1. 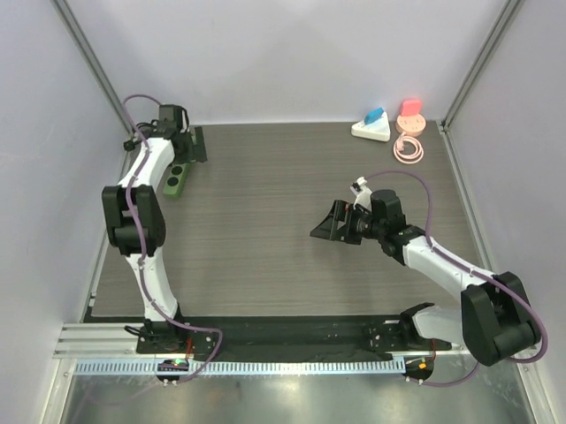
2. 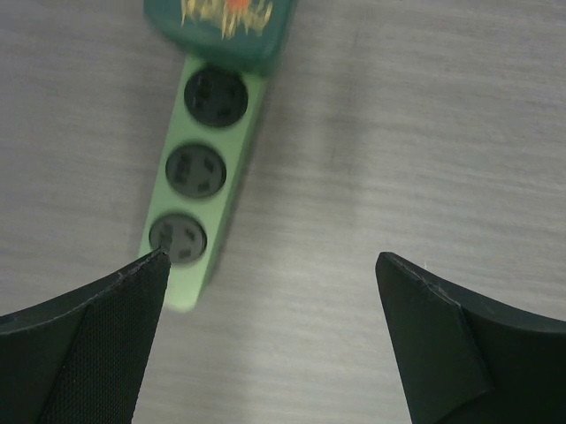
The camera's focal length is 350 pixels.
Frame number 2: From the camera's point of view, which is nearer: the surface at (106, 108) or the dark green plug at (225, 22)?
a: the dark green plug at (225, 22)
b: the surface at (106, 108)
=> a
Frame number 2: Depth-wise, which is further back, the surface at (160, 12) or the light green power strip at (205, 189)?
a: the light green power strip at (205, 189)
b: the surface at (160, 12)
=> a
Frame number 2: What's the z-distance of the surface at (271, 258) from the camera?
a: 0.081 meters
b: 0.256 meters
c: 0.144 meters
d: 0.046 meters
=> b
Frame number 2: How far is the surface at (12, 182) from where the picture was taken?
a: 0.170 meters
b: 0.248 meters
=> b
